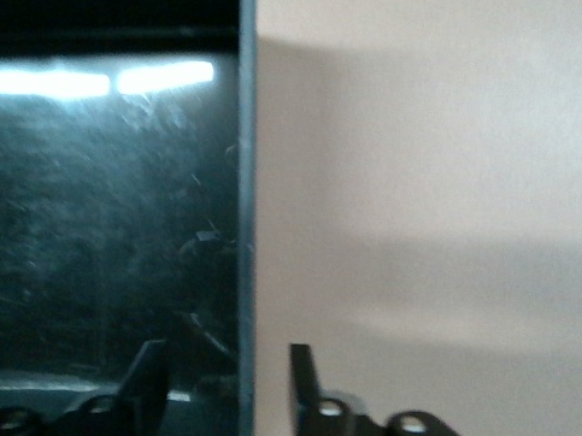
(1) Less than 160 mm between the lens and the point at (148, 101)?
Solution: nope
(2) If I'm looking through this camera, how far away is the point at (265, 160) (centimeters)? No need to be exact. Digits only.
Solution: 22
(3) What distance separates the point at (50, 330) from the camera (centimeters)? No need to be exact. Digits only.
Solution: 22
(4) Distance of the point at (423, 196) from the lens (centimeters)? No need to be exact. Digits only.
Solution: 22
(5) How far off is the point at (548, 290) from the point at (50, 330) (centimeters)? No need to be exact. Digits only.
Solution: 24
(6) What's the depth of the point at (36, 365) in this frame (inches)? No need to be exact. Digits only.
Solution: 9
